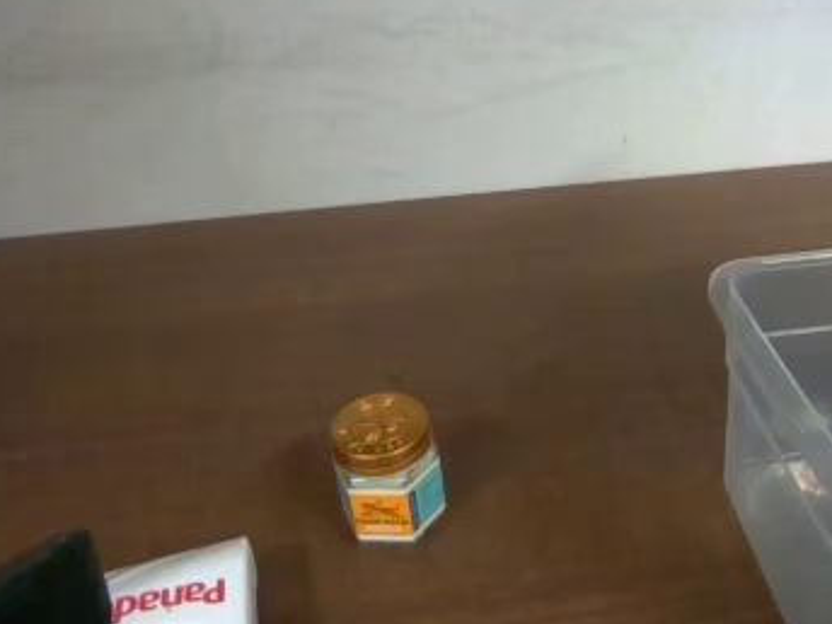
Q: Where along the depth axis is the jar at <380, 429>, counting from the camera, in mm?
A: 299 millimetres or so.
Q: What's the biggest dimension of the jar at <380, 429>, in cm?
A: Best guess, 5.9 centimetres.
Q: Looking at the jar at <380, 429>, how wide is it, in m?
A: 0.038 metres, roughly.
